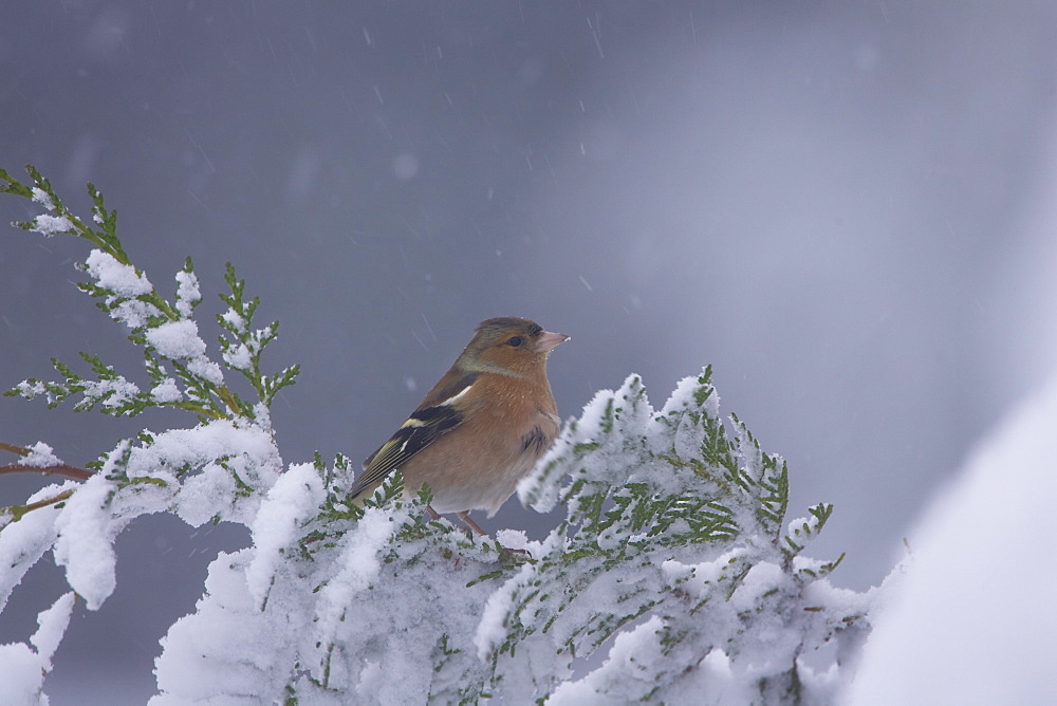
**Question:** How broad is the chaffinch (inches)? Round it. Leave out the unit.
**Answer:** 2

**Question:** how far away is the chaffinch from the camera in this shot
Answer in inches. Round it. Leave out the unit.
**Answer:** 19

